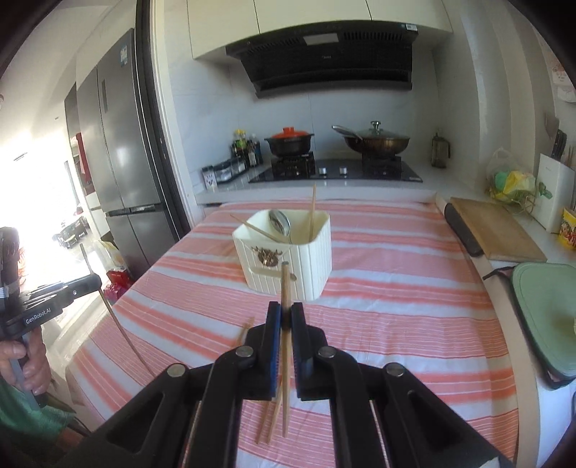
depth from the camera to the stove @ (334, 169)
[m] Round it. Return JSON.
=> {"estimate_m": 0.95}
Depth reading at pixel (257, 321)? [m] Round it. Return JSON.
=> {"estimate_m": 0.38}
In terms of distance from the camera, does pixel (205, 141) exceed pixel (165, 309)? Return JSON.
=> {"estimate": true}
